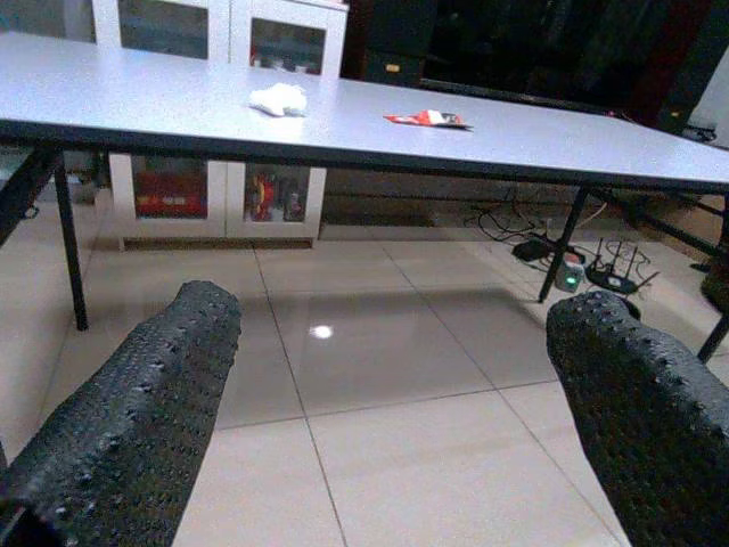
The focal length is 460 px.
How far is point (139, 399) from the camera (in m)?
0.07
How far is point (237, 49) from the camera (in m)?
1.36
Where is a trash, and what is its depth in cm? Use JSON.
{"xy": [431, 119], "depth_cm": 76.0}
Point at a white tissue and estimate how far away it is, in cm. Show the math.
Pixel: (285, 99)
Edge pixels: (250, 100), (305, 100)
Size in pixels = 305 − 250 = 55 px
Physical size ≈ 7.6 cm
Depth = focal length × physical size / size in pixels = 460 × 7.6 / 55 = 63.6 cm
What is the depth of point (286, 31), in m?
1.41
